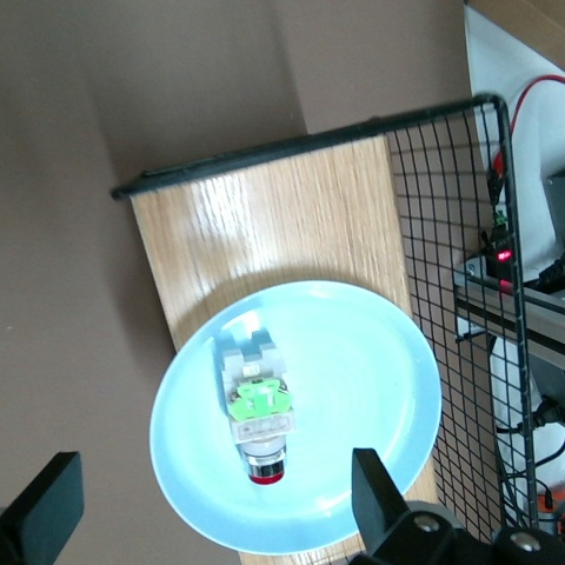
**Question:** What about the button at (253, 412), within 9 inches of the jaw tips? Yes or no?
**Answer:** yes

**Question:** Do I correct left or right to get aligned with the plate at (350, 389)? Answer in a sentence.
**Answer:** The side of the gripper that the plate at (350, 389) is on is the right.

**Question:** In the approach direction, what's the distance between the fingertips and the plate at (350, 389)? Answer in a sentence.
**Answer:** Depth-wise, along the approach, the plate at (350, 389) lies in front of the fingers by 6 inches.

